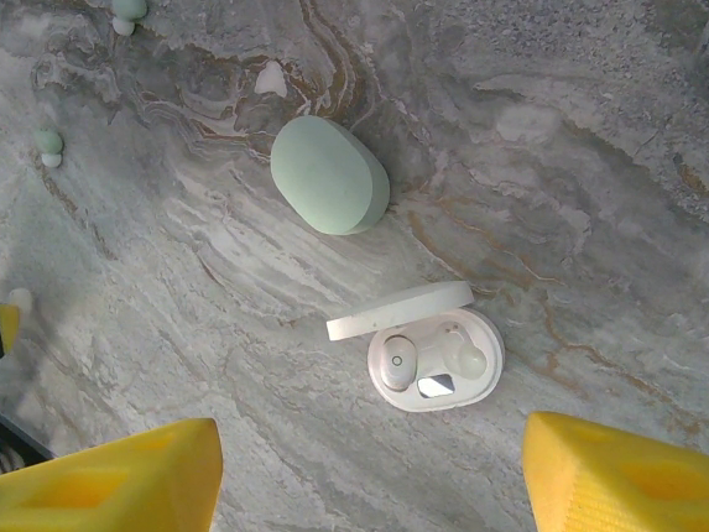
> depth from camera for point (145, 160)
Point (145, 160) has a depth from the camera of 30.3 cm.
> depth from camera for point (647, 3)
Point (647, 3) has a depth from the camera of 16.8 cm.
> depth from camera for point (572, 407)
Point (572, 407) has a depth from the camera of 19.1 cm.
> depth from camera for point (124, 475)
Point (124, 475) has a depth from the camera of 7.0 cm.
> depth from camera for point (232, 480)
Point (232, 480) has a depth from the camera of 28.5 cm.
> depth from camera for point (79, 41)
Point (79, 41) has a depth from the camera of 32.7 cm.
